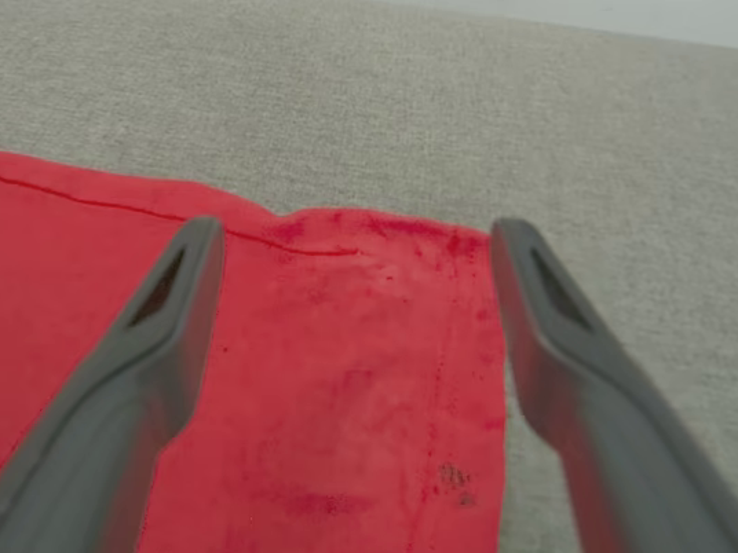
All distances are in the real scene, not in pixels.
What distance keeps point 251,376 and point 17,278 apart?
75 millimetres

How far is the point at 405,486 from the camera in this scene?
0.165m

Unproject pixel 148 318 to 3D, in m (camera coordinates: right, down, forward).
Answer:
(-0.029, 0.005, 0.088)

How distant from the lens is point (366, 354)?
18.6cm

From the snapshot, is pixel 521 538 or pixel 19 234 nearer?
pixel 521 538

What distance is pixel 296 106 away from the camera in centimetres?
26.3

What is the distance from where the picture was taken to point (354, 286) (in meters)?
0.199

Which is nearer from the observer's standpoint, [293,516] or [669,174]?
[293,516]

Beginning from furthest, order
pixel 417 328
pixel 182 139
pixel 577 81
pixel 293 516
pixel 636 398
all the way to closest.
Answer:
pixel 577 81 > pixel 182 139 > pixel 417 328 > pixel 293 516 > pixel 636 398

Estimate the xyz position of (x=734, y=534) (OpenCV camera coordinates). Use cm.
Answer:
(3.3, 2.4, 6.5)

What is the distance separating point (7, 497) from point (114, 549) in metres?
0.012

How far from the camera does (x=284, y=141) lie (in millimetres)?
246

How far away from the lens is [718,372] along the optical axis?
19.8 cm

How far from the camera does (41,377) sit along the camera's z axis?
0.171 metres

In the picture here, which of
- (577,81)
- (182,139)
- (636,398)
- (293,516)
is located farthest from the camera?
(577,81)

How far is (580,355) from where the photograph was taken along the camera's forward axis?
82mm

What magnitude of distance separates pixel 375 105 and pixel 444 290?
0.104 metres

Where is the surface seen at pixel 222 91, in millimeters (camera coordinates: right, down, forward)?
(-60, -76, 266)

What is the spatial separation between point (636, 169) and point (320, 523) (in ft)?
0.589

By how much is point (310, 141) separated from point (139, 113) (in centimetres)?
6.7

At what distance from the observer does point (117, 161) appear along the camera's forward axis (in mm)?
229

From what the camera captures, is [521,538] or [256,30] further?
[256,30]
